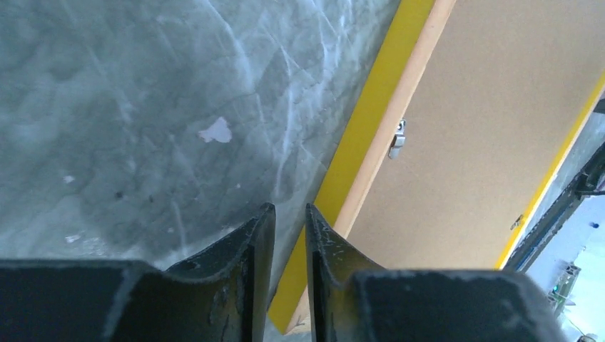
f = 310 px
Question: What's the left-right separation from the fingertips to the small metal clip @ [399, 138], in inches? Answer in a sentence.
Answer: My estimate is 2.3 inches to the right.

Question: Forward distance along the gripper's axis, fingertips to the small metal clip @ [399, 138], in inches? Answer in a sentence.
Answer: It's 1.6 inches.

